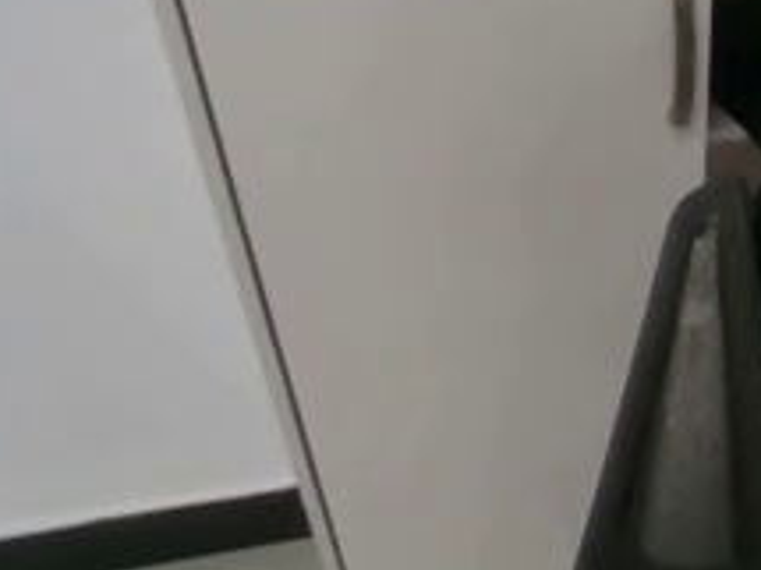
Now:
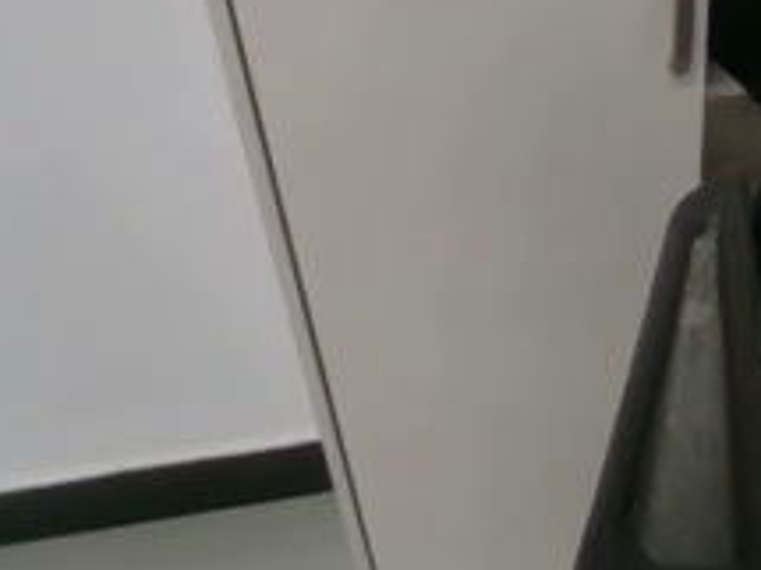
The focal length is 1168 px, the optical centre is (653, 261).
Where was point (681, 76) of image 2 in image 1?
[681, 127]
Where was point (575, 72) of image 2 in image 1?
[568, 125]
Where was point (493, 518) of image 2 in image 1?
out of view
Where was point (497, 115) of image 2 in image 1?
[485, 170]
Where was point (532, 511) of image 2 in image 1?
out of view
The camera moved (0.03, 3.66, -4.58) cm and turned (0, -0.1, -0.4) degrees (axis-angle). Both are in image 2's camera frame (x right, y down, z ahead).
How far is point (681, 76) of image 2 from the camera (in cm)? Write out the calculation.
Same point in image 1: (681, 127)
Lens distortion: small
Without the rotation = (681, 127) rotated by (0, 0.1, 0.4) degrees = (684, 127)
Shift in y = 127 - 76 = 51 px
Pixels from centre = 127 - 261 = -134 px
Depth = (focal length × move down - pixels from centre × move ahead) / shift = (1168 × 3.66 - (-134) × (-4.58)) / 51 = (4274.88 - 613.72) / 51 = 3661.16 / 51 = 71.8 cm
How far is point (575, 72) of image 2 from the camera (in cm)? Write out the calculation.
Same point in image 1: (568, 125)
Lens distortion: small
Without the rotation = (568, 125) rotated by (0, 0.1, 0.4) degrees = (571, 124)
Shift in y = 124 - 72 = 52 px
Pixels from centre = 124 - 261 = -137 px
Depth = (focal length × move down - pixels from centre × move ahead) / shift = (1168 × 3.66 - (-137) × (-4.58)) / 52 = (4274.88 - 627.46) / 52 = 3647.42 / 52 = 70.1 cm
